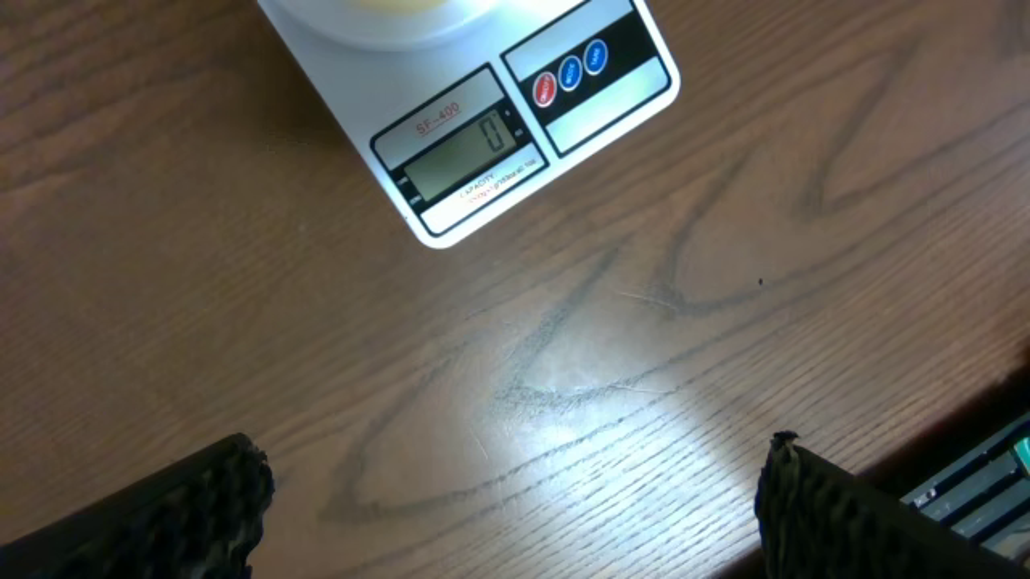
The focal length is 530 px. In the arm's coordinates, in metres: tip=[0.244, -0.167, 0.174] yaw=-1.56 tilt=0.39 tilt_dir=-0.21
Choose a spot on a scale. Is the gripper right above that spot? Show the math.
Scale: at (480, 90)
Spot straight below the gripper: (486, 327)
Offset right in the image ≈ -0.004 m
Offset up in the image ≈ 0.114 m
Image right, in the arm's axes = (cos(yaw), sin(yaw)) = (cos(-1.56), sin(-1.56)) = (0.011, -1.000)
Image up, in the arm's axes = (-sin(yaw), cos(yaw)) = (1.000, 0.011)
Move = offset right × image right + offset up × image up = -0.004 × (0.011, -1.000) + 0.114 × (1.000, 0.011) = (0.114, 0.005) m
Target = tip + move = (0.244, -0.167) + (0.114, 0.005) = (0.358, -0.162) m
Length of the move = √(0.114² + 0.005²) = 0.114 m
Lined up (within 0.02 m)? 0.114 ≥ 0.02, so no
